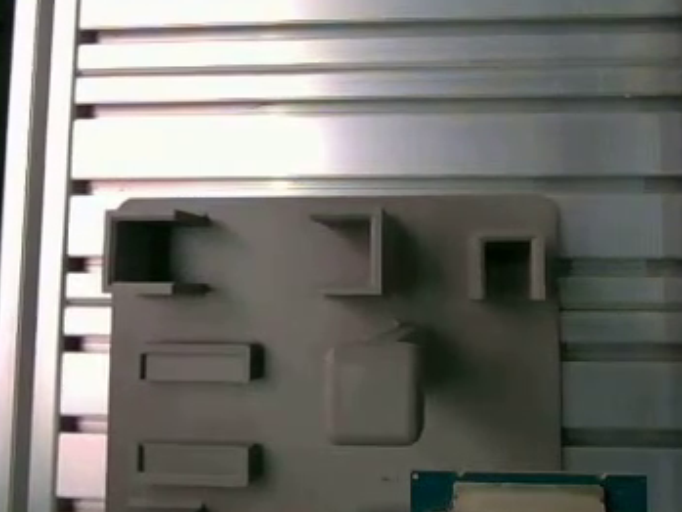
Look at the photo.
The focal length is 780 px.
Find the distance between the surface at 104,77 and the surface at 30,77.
~3.9 cm.
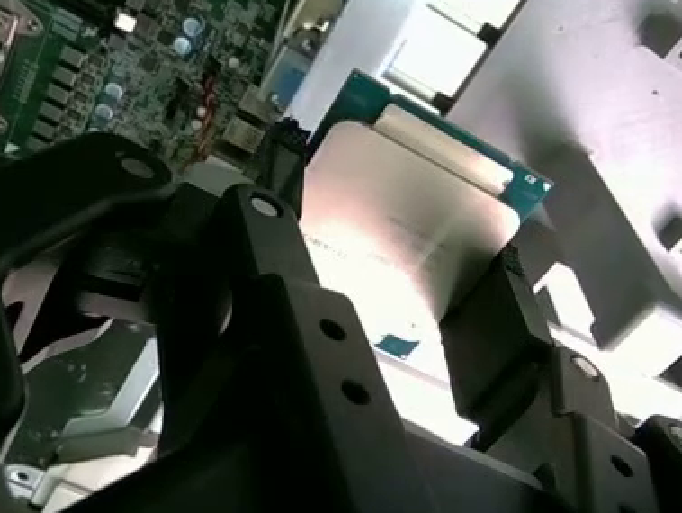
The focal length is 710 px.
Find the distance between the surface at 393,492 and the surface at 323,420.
~1.0 cm.
